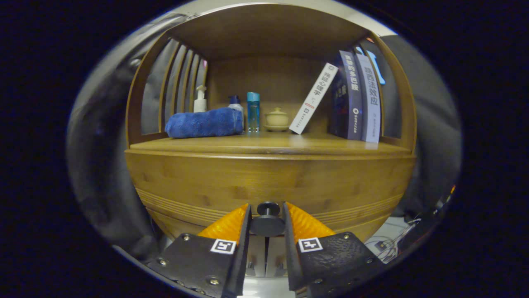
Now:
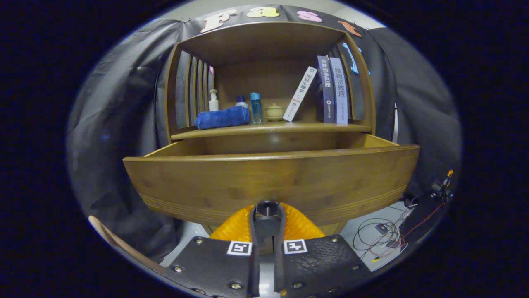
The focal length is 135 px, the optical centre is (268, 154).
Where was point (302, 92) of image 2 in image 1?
[318, 94]
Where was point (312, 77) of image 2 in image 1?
[332, 77]
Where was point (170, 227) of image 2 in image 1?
[151, 238]
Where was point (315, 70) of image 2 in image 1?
[335, 68]
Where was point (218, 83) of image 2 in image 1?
[210, 80]
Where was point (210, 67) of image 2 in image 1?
[203, 60]
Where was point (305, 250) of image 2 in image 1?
on the gripper
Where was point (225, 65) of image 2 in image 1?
[222, 59]
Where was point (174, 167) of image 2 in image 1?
moved
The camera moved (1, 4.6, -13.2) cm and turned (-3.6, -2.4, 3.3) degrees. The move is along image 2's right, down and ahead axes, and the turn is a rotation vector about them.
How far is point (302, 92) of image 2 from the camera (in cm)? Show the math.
Match in image 1: (318, 94)
Lens distortion: too large to triangulate
Depth by eye: about 40.4 cm
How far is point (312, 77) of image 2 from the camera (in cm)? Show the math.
Match in image 1: (332, 77)
Lens distortion: too large to triangulate
Depth by eye: about 37.4 cm
